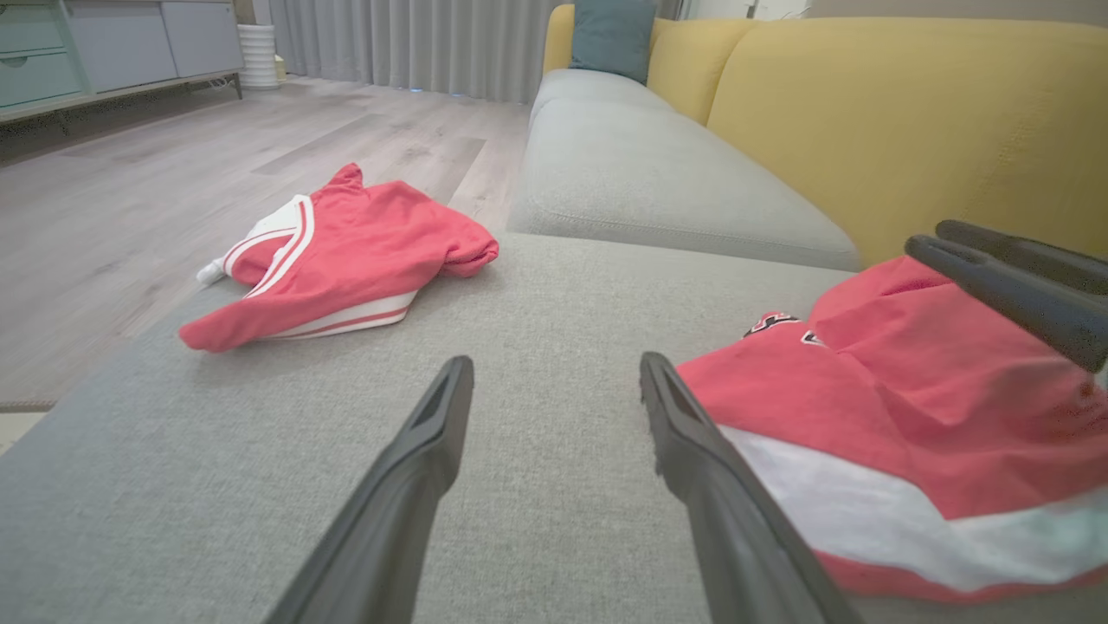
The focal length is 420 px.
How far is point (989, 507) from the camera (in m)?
0.179
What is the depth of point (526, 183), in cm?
73.1
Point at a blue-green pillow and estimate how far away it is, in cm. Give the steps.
Location: (613, 22)
Endpoints: (573, 32), (648, 42)
Apparent size = sqrt((648 - 573)**2 + (42 - 32)**2) = 76 px
Physical size ~ 43.0 cm
Distance = focal length * physical size / apparent size = 420 * 43.0 / 76 = 237.6 cm
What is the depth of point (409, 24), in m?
3.115
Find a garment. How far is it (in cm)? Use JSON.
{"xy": [336, 261], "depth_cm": 28.4}
